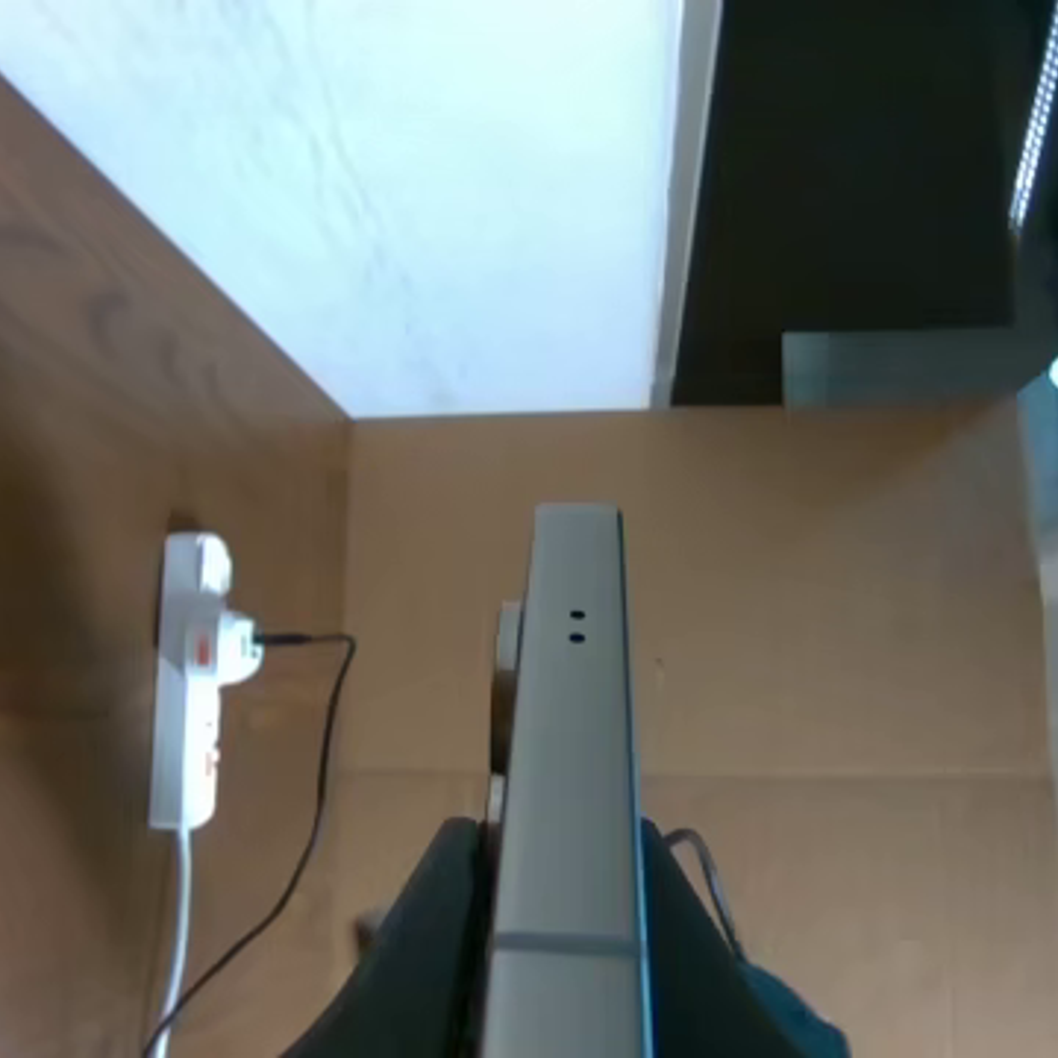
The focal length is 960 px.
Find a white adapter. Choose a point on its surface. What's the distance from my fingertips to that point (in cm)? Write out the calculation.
Where the fingertips would meet: pixel (544, 868), depth ~ 9.5 cm
White adapter: pixel (210, 656), depth ~ 65.6 cm
Ahead = object depth - fingertip depth = 65.6 - 9.5 = 56.1 cm
Right of the fingertips ~ -23.6 cm
Down from the fingertips ~ 5.3 cm
Total distance = sqrt(ahead**2 + right**2 + down**2) = sqrt(56.1**2 + (-23.6)**2 + 5.3**2) = 61.1 cm
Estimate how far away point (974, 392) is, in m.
1.046
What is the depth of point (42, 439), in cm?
54.5
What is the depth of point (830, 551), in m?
1.035
